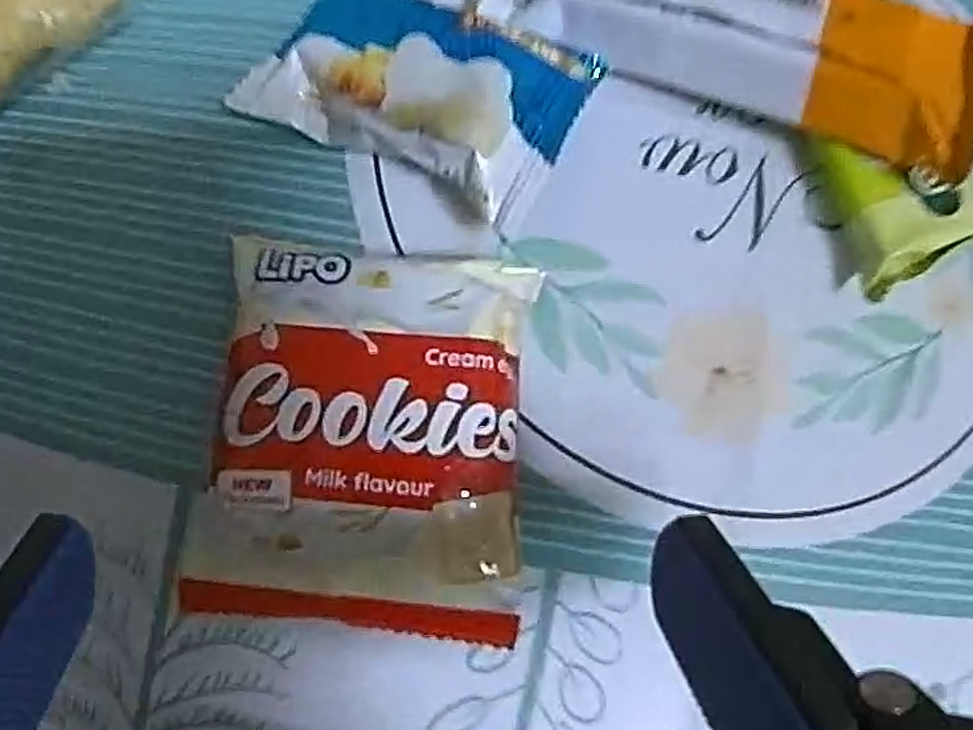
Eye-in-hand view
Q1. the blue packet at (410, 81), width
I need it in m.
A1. 0.036

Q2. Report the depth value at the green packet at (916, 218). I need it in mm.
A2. 157

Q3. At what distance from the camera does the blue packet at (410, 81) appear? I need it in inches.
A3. 6.6

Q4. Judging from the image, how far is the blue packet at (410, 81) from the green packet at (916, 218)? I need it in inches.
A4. 4.8

